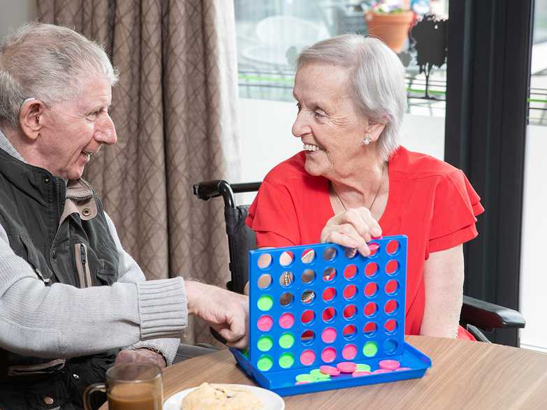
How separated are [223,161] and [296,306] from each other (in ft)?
5.16

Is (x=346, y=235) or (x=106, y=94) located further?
(x=106, y=94)

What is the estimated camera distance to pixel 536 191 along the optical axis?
2.81m

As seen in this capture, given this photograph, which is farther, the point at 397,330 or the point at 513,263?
the point at 513,263

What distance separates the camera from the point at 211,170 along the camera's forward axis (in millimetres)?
2968

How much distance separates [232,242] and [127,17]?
1070mm

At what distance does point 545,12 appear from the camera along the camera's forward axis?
2.68 metres

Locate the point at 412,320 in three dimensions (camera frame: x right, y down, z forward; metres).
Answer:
(0.31, 0.26, 1.93)

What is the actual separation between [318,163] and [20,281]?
0.77 metres

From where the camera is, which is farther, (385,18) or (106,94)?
(385,18)

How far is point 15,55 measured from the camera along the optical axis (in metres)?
1.69

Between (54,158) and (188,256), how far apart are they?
4.42ft

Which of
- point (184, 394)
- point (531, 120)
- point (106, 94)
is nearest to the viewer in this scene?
point (184, 394)

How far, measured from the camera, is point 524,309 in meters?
2.92

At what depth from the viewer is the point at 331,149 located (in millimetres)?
1917

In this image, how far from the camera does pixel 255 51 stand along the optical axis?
3140 millimetres

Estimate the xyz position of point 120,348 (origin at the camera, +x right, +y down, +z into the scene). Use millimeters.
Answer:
(-337, 317, 1873)

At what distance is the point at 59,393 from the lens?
1684mm

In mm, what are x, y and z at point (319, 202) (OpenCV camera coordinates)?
(107, -6, 1985)

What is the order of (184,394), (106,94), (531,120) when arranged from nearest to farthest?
(184,394) < (106,94) < (531,120)

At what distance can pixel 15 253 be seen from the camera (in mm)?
1555

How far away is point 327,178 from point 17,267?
82 centimetres

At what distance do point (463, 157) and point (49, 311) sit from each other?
1.75 m
